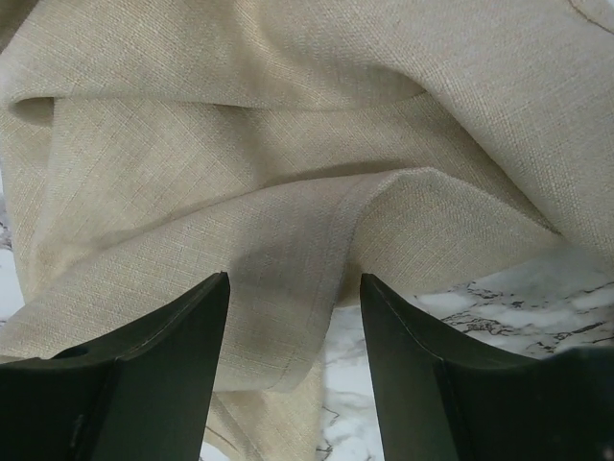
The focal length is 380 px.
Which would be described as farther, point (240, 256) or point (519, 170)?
point (240, 256)

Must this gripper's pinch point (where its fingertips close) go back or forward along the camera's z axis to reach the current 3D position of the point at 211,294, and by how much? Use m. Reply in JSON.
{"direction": "back", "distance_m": 0.025}

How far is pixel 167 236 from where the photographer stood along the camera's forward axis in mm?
158

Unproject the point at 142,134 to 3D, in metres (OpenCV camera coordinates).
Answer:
(-0.072, -0.043, 0.161)

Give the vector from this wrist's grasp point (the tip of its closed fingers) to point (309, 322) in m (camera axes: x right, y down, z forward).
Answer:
(0.006, 0.016, 0.000)

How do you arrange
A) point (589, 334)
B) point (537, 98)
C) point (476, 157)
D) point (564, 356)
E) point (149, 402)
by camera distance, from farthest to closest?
point (589, 334) > point (476, 157) > point (537, 98) > point (149, 402) > point (564, 356)

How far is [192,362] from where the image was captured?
104 mm

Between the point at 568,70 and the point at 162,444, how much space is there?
144 millimetres

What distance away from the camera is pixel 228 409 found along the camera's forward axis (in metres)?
0.21

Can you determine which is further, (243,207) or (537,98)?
(243,207)

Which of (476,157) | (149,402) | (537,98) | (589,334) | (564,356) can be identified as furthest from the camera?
(589,334)

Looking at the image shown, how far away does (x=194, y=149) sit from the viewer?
0.16m

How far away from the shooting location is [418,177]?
4.79 inches

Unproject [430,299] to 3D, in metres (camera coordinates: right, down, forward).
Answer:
(0.058, 0.031, 0.179)

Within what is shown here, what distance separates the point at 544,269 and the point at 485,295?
27 millimetres

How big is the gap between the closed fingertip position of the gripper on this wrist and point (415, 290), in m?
0.05

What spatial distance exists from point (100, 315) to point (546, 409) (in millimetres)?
163

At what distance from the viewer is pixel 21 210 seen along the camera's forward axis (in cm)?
20.2

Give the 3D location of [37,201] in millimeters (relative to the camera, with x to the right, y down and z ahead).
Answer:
(-145, -18, 198)

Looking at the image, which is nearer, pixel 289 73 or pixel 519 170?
pixel 519 170

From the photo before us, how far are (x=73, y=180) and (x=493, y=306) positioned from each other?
8.00 inches

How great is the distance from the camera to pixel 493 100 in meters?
0.10

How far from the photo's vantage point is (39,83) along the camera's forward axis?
5.59 inches

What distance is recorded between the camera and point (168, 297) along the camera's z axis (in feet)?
0.52

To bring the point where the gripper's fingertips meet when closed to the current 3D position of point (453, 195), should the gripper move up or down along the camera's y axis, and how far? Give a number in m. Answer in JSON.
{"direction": "up", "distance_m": 0.032}

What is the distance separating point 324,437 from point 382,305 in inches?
6.08

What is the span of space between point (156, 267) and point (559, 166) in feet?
0.49
